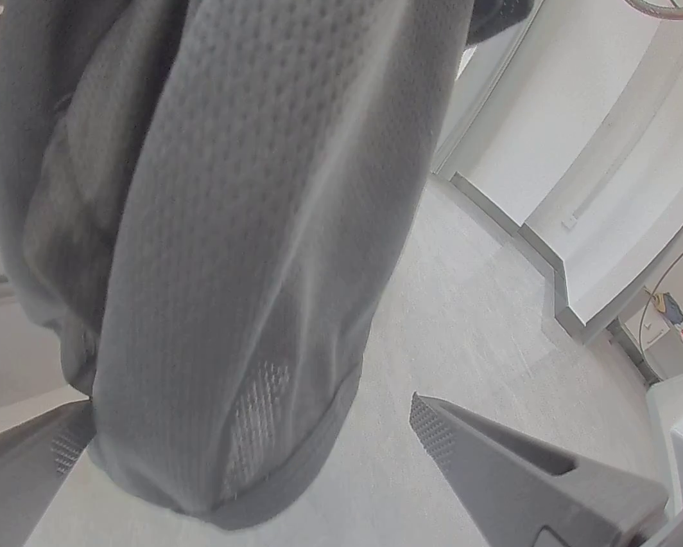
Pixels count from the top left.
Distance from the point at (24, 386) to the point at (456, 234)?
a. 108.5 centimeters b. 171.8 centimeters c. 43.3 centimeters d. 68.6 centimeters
b. 171.8 centimeters

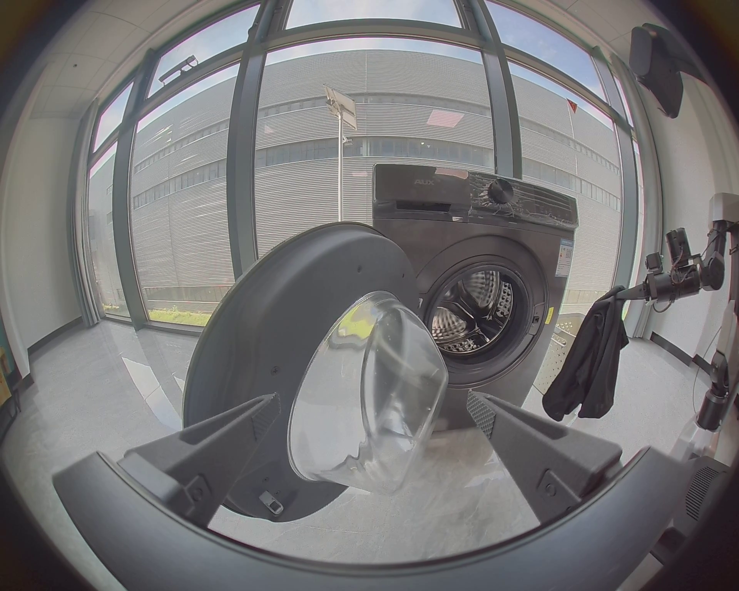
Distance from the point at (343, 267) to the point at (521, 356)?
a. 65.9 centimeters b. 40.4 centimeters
a. 65.9 centimeters

